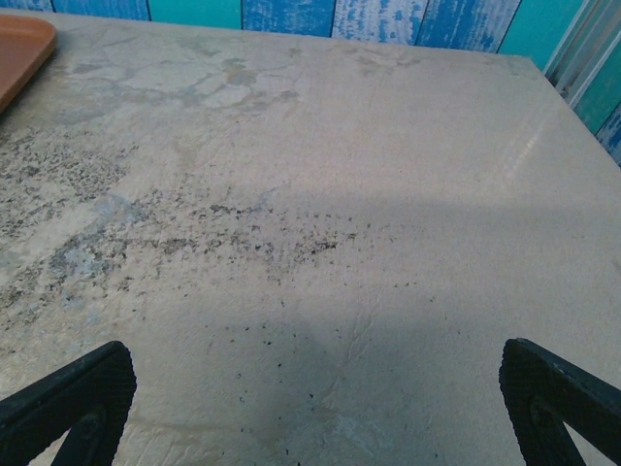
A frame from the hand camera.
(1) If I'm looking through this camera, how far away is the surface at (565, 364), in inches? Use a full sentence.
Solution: The distance between the lens and the surface at (565, 364) is 3.0 in.
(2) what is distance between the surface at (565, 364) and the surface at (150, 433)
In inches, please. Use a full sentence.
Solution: The direct distance between the surface at (565, 364) and the surface at (150, 433) works out to 5.7 in.
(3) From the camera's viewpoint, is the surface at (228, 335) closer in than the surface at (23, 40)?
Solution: yes
